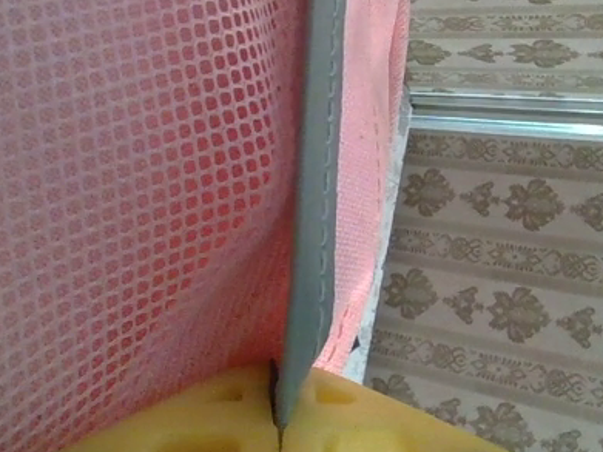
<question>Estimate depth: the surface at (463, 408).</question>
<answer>77.6 cm</answer>
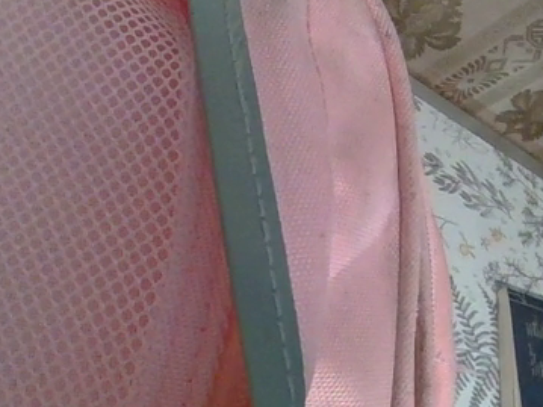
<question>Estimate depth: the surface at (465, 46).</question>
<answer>44.5 cm</answer>
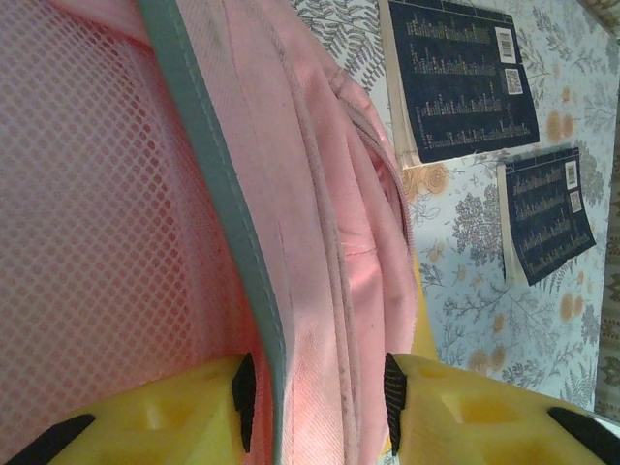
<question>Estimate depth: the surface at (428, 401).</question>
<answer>6.7 cm</answer>
